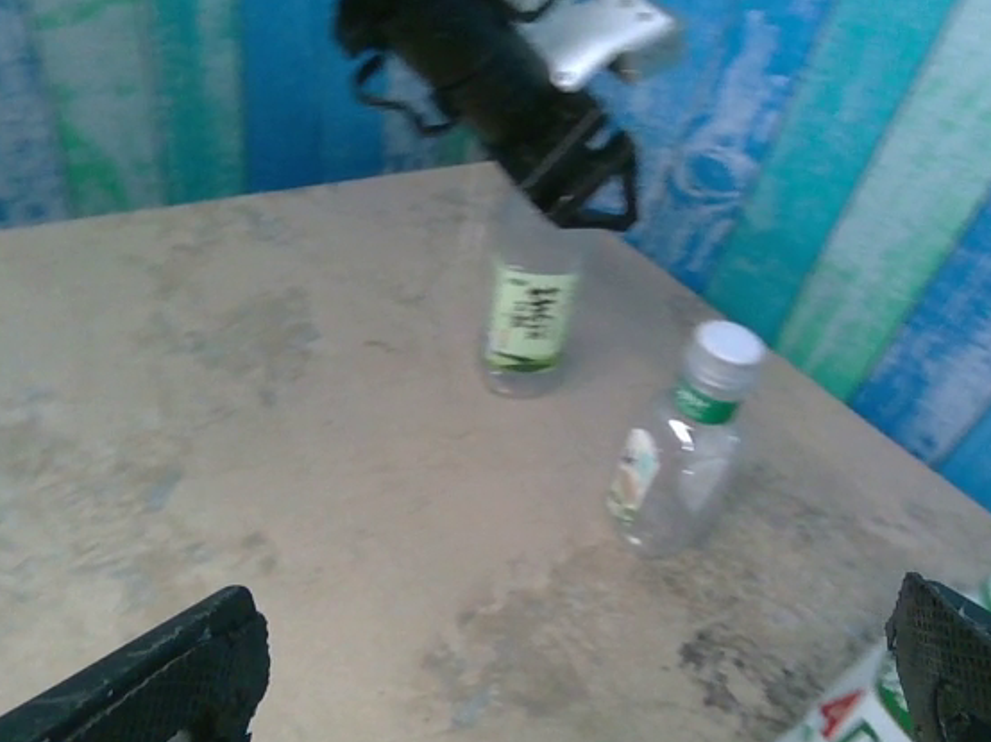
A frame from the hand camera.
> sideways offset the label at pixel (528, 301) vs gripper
0.033 metres to the left.
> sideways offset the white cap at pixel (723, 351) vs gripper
0.078 metres to the right.
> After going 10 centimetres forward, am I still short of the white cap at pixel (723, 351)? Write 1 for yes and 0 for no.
1
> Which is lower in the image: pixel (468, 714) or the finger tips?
Pixel (468, 714) is lower in the image.
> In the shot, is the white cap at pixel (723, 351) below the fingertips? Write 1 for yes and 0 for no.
0.
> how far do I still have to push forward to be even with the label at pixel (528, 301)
The label at pixel (528, 301) is 0.383 metres ahead.
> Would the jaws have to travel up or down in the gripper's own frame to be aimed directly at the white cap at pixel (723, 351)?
It's down.
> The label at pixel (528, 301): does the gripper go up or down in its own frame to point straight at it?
It's down in the gripper's frame.
